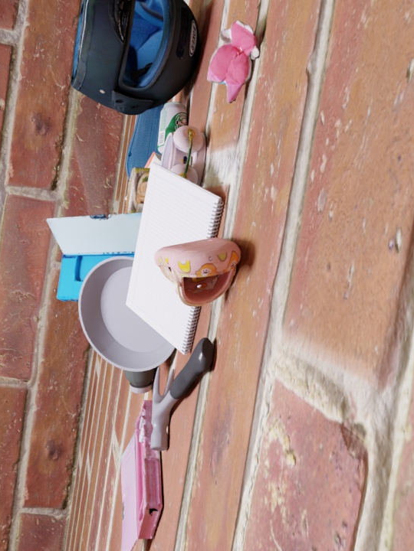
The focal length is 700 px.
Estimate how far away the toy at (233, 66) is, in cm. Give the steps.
Edge pixels: (256, 37), (227, 101)
Actual span ≈ 9.2 cm
Span in the image = √((256 - 227)² + (101 - 37)²) = 70 px
Distance = focal length · actual span / span in the image = 700 · 9.2 / 70 = 92.0 cm
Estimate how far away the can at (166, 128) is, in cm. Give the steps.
Edge pixels: (167, 102), (159, 157)
Actual span ≈ 10.9 cm
Span in the image = √((167 - 159)² + (157 - 102)²) = 56 px
Distance = focal length · actual span / span in the image = 700 · 10.9 / 56 = 136.2 cm
